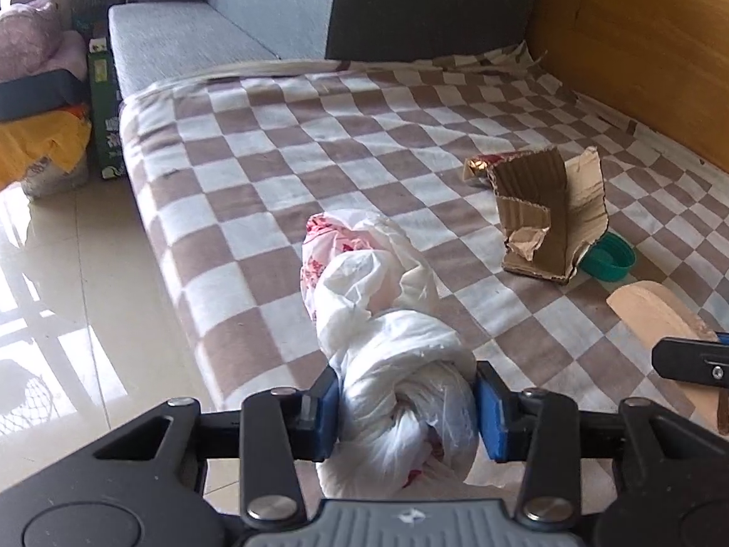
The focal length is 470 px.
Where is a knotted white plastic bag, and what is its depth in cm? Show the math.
Location: (387, 339)
Edges: (326, 357), (467, 345)
Size in the image = √((467 − 326)² + (357 − 345)²) = 142 px
Actual size ≈ 4.1 cm
Depth = focal length × actual size ÷ size in the image = 470 × 4.1 ÷ 142 = 13.6 cm
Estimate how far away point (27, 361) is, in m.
0.710
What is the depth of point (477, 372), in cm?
13.2
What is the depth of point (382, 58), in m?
0.553
